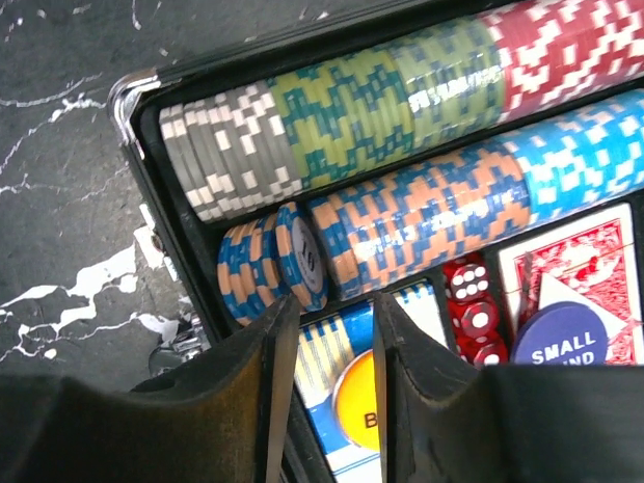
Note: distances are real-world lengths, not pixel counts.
Operator: Can you measure the point at x=140, y=425 to the point at x=547, y=247? Tell me briefly.
Robot: Around 7.1 inches, point to point.
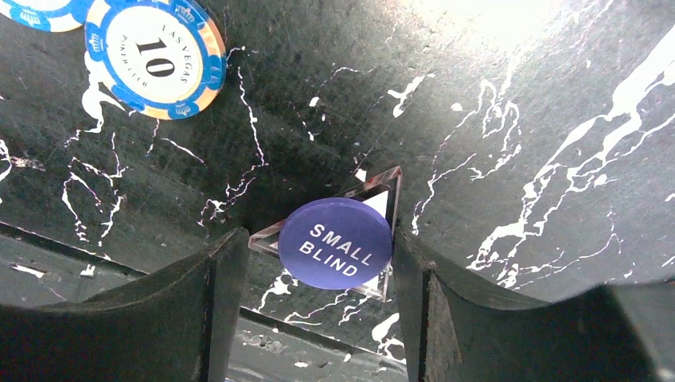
Operator: Can you measure the point at x=557, y=237 to the point at x=621, y=31? Tell me briefly.
Robot: Around 3.4 inches, point to point.
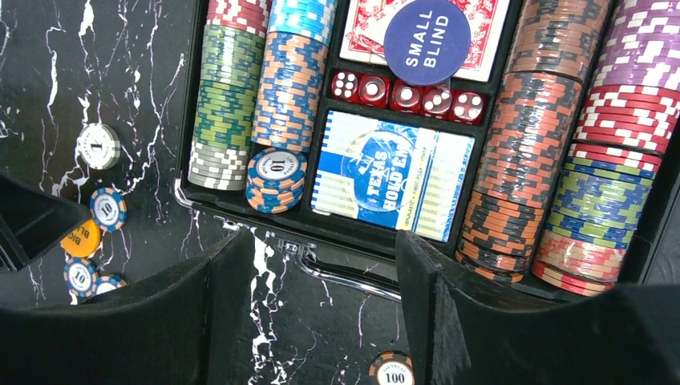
Operator: Can you measure the point at x=462, y=99 to the point at x=107, y=178? Tell me briefly.
Robot: Around 11.9 inches, point to point.
